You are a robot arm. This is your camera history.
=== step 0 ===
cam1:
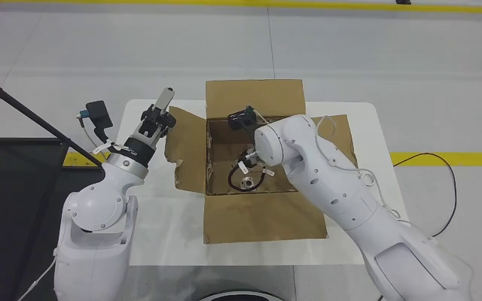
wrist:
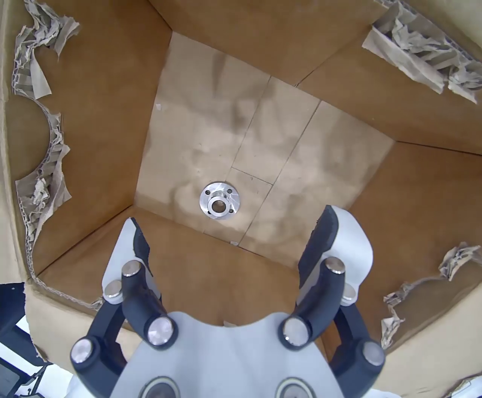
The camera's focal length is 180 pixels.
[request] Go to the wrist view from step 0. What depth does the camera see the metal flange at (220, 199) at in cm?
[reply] The metal flange at (220, 199) sits about 25.3 cm away.
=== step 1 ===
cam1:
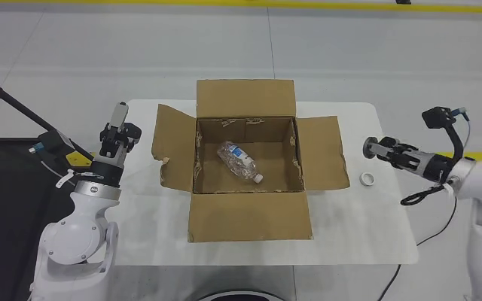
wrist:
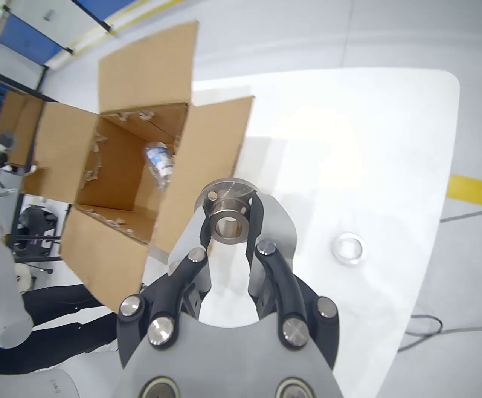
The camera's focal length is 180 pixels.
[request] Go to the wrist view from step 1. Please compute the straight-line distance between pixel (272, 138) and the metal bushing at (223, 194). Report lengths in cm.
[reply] approx 30.0 cm
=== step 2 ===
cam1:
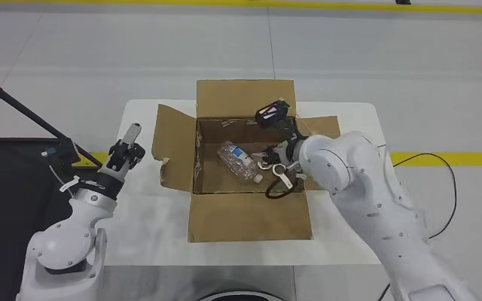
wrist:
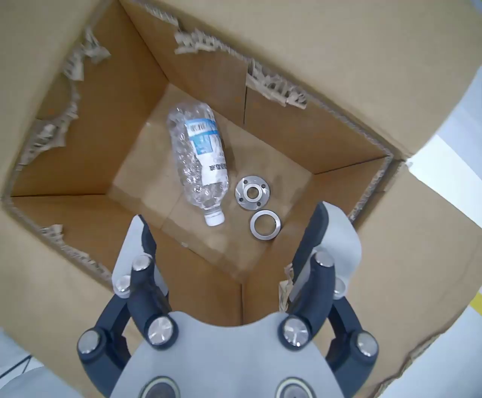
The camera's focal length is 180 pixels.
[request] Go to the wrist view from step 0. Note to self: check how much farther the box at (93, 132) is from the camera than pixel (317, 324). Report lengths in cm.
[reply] 8.5 cm more distance.
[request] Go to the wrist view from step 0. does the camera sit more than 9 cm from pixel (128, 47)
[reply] Yes
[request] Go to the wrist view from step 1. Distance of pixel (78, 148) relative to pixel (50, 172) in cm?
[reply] About 8.2 cm, straight-line.
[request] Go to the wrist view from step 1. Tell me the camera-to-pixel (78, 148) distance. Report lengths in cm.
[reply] Maybe 40.9 cm.
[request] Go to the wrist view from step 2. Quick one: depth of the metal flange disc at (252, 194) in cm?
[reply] 31.1 cm from the camera.
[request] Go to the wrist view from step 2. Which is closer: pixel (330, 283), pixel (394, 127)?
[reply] Pretty sure it's pixel (330, 283).
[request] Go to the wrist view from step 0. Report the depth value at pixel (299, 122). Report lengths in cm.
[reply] Its depth is about 21.8 cm.
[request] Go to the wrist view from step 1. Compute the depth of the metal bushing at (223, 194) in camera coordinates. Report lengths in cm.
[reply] Roughly 12.8 cm.
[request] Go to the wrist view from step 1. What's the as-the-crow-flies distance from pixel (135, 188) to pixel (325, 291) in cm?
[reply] I'd say 53.5 cm.
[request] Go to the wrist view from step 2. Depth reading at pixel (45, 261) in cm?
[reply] About 16.5 cm.
